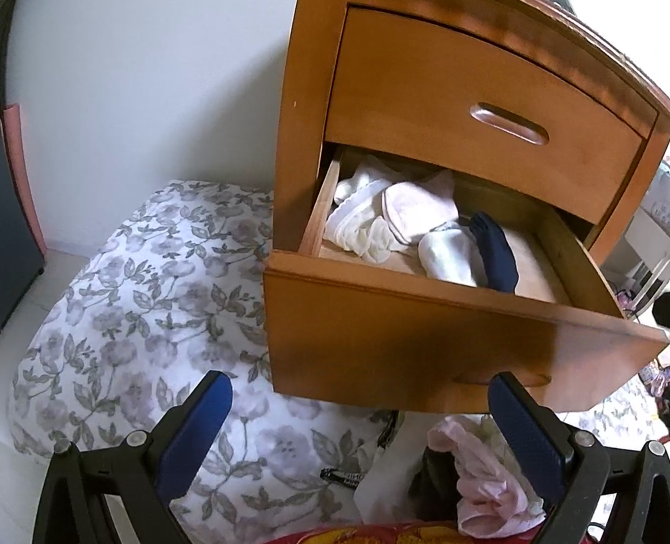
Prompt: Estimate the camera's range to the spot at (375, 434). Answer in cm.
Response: About 33.7 cm.

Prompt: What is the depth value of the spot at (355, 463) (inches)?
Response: 12.1 in, roughly.

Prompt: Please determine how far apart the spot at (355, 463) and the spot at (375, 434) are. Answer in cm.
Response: I'd say 4.8 cm.

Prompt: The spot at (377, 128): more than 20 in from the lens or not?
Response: No.

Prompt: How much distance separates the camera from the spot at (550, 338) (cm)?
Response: It's 16.2 cm away.

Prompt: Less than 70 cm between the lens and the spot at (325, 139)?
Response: Yes.

